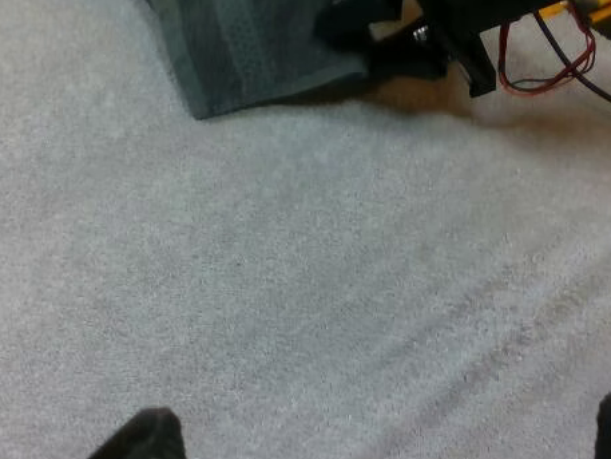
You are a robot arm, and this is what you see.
Q1. Not the pixel distance, the real one: how far is the spot at pixel (x=243, y=434) from the spot at pixel (x=344, y=225) in m? Digits only.
A1. 0.159

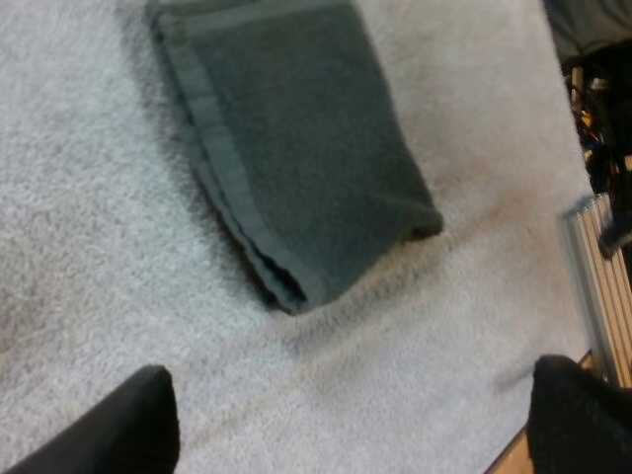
Q2. Not the pixel distance, the real one: how far is the spot at pixel (x=181, y=292) from the spot at pixel (x=250, y=68) in m? Digits only.
A2. 0.119

